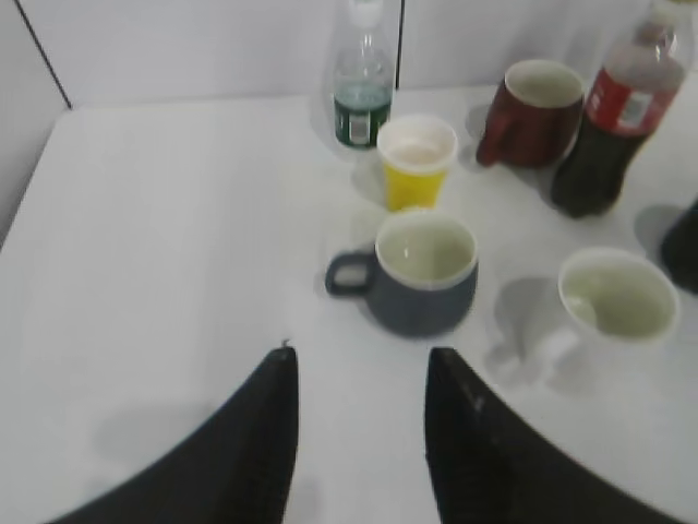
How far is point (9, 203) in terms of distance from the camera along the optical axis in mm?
565

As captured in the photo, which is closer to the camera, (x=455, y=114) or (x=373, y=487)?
(x=373, y=487)

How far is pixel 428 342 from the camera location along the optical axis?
0.442 meters

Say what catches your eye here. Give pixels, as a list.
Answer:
- gray cup [422,273]

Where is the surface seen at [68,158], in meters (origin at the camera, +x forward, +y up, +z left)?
(0.582, 0.091, 0.302)

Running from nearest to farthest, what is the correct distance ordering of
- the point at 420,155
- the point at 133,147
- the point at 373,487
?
the point at 373,487
the point at 420,155
the point at 133,147

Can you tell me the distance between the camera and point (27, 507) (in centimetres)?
36.4

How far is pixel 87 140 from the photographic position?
1.975 ft

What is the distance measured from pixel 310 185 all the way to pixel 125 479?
31.0 cm

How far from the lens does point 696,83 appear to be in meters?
0.669

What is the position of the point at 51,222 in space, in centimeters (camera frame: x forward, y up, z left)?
(52.5, 2.1, 28.8)

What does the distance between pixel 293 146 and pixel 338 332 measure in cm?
23.9

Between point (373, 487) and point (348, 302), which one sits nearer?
point (373, 487)

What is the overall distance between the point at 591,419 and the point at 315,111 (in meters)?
0.428

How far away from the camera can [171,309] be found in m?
0.462

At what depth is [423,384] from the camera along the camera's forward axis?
419mm

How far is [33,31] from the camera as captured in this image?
568 mm

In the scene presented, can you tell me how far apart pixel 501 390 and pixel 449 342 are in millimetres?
54
